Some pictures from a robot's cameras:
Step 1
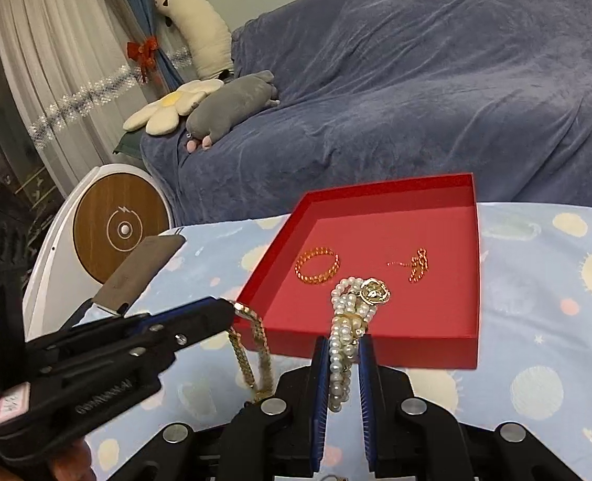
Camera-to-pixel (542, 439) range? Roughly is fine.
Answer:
15 centimeters.
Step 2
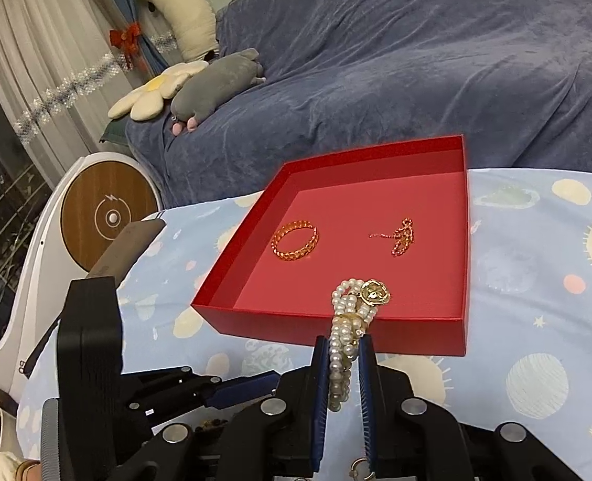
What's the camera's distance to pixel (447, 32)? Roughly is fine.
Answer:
80 centimeters.
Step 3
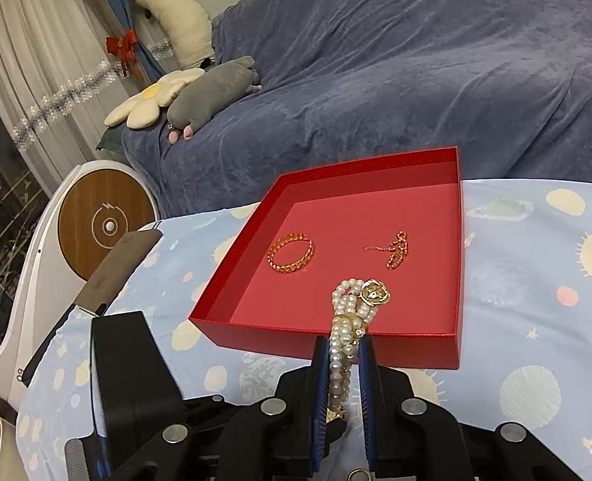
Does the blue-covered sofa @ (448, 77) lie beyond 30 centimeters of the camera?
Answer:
Yes.
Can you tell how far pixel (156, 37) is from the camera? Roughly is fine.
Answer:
162 centimeters.
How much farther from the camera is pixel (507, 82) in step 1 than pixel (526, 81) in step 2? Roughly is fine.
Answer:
16 centimeters.
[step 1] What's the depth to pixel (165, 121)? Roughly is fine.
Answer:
126 centimeters.
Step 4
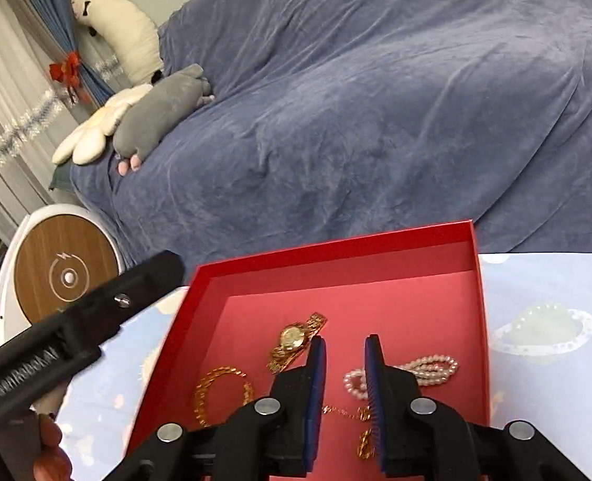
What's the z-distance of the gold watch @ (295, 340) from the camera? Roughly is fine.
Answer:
23 centimeters.
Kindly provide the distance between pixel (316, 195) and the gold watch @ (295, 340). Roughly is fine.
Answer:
52 centimeters.
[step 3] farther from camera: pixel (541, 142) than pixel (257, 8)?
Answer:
No.
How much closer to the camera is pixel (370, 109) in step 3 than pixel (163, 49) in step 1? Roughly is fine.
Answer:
88 centimeters.
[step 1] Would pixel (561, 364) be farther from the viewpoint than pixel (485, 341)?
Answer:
No.
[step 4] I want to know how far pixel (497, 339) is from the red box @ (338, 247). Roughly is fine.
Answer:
13 centimeters.
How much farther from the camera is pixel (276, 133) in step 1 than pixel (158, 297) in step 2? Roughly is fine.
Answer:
59 centimeters.
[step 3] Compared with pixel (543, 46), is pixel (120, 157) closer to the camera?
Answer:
No.
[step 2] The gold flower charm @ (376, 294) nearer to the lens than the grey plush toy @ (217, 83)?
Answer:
Yes.
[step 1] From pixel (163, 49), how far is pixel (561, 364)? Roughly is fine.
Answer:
222 centimeters.
